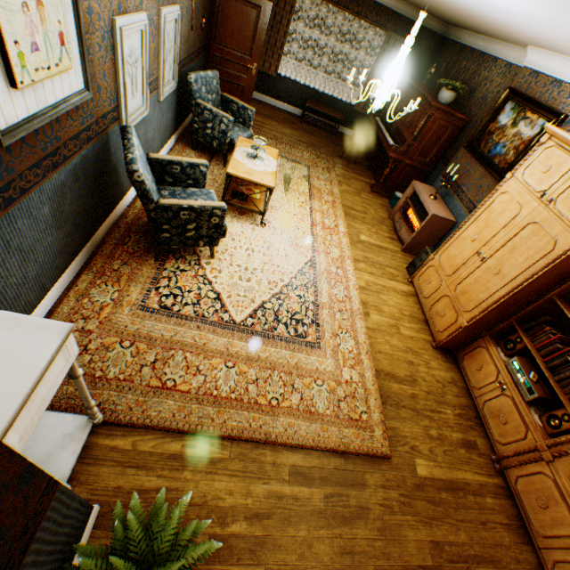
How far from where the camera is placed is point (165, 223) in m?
2.89

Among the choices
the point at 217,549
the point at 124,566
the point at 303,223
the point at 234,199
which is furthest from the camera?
the point at 303,223

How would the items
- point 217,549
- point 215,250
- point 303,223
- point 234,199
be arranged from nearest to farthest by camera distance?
point 217,549, point 215,250, point 234,199, point 303,223

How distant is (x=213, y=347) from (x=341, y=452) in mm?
1592

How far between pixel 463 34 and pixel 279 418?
906 cm

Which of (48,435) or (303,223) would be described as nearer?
(48,435)

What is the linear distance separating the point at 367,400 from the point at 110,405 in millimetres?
2454

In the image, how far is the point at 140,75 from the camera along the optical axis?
3.26m

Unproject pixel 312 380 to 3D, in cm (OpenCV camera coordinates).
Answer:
(29, 102, 303)

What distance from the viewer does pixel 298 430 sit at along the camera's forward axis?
8.71ft

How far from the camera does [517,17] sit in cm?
297

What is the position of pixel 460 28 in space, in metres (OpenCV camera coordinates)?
(4.01, -5.88, 6.53)

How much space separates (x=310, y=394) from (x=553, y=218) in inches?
121

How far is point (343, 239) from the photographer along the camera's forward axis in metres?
5.06

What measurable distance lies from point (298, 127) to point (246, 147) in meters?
4.47

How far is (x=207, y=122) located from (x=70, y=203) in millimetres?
3037

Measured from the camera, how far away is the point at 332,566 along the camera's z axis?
2127 mm

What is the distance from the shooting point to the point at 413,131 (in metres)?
6.13

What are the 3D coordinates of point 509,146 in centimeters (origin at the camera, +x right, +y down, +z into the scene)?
(342, -210, 433)

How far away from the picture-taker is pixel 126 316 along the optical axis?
2836 millimetres

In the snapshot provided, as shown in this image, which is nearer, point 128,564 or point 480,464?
point 128,564

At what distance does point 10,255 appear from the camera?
2.02 m

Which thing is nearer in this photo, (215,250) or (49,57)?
(49,57)
